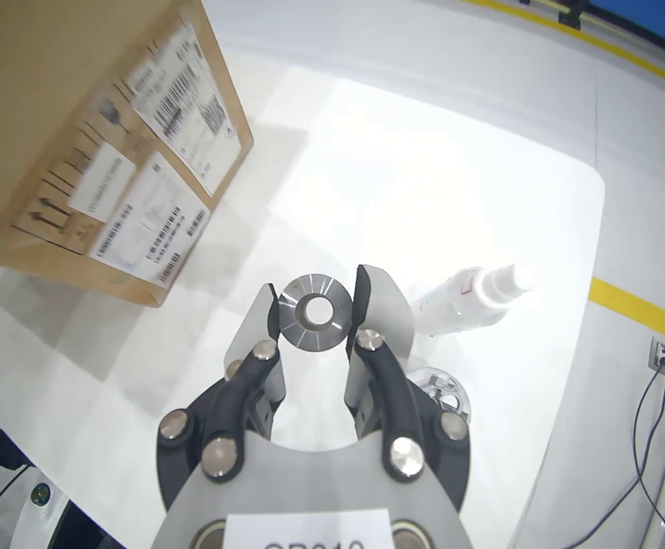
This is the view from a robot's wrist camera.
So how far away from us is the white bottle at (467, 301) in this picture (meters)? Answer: 0.147 meters, roughly.
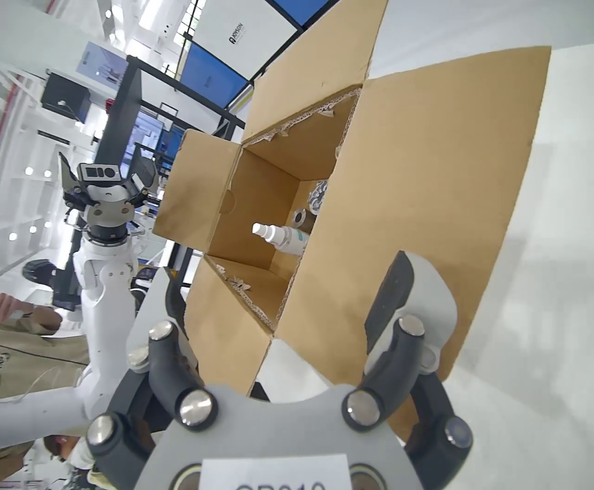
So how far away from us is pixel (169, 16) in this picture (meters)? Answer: 3.407 meters, roughly.
